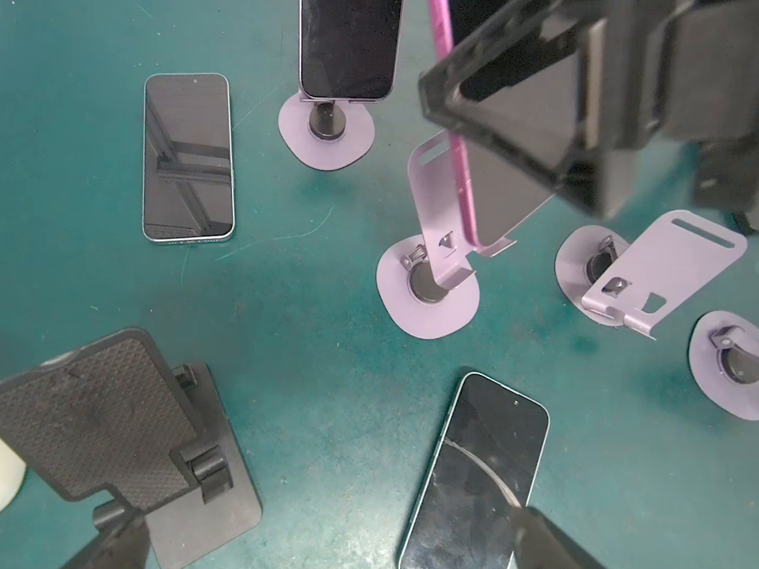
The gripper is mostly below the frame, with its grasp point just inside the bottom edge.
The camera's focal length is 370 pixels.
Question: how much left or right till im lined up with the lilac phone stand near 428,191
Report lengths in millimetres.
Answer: 61 right

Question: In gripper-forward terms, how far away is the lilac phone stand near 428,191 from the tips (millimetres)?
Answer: 159

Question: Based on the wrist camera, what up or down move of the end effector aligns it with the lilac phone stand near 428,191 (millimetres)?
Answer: 52 up

